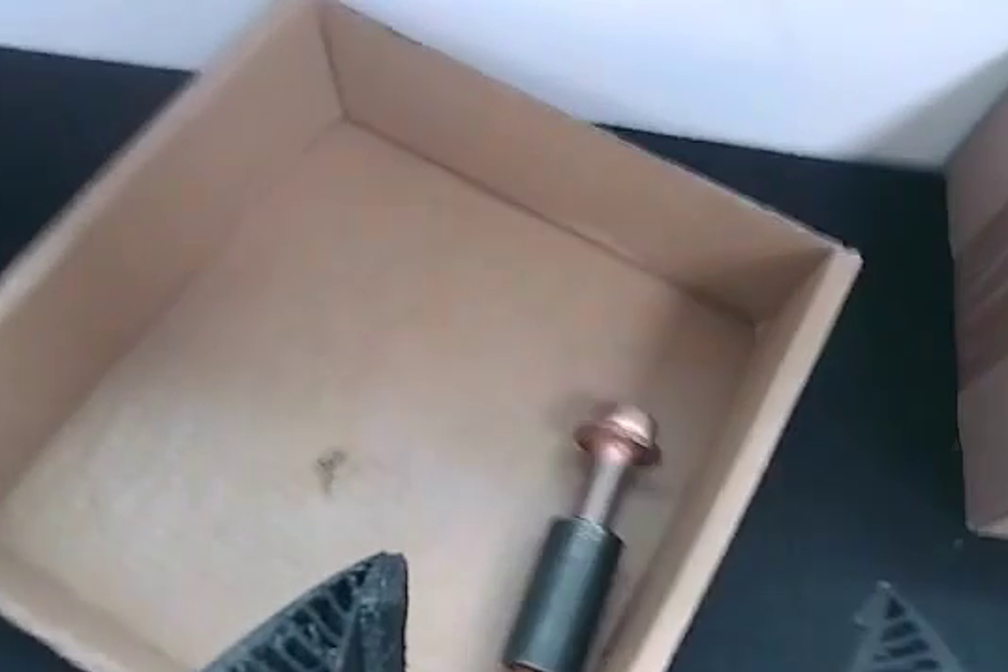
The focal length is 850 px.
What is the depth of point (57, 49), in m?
0.26
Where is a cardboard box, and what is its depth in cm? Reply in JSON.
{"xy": [305, 320], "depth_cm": 22.3}
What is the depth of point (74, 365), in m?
0.20
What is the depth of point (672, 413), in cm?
21.2
